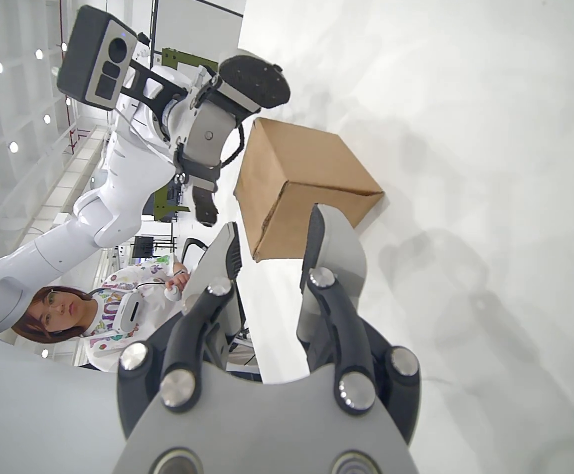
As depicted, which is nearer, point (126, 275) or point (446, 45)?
point (446, 45)

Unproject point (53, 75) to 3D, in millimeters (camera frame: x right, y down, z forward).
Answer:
(-5474, -3769, 4693)

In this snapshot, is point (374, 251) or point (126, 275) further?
point (126, 275)

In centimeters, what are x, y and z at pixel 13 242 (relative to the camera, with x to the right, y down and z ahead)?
(-566.9, 14.9, 434.6)

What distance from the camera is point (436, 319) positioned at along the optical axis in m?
0.14

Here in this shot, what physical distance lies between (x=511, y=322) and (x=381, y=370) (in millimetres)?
87

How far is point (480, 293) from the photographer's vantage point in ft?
0.40

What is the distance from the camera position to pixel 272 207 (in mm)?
158

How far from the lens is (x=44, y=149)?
494.1 cm

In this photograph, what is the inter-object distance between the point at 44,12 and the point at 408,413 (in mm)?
8006

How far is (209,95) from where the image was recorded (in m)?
0.19

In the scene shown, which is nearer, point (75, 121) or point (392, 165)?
point (392, 165)

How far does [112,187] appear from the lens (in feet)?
1.28

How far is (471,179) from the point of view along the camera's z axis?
0.12 meters

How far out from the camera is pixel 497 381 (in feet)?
0.38

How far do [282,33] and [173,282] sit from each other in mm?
1002

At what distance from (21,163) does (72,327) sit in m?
6.36

